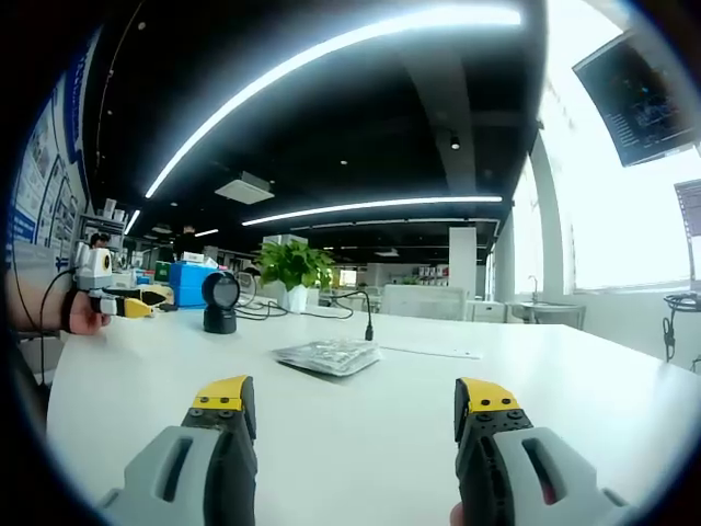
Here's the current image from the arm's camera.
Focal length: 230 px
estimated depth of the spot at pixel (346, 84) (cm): 178
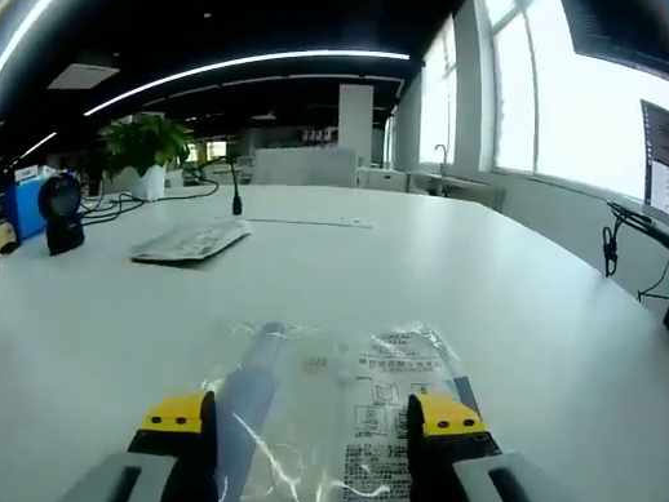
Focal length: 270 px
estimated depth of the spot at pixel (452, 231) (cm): 47
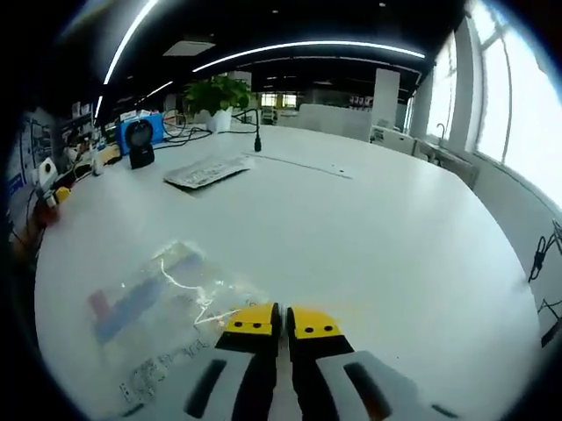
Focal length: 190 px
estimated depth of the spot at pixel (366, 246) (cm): 19
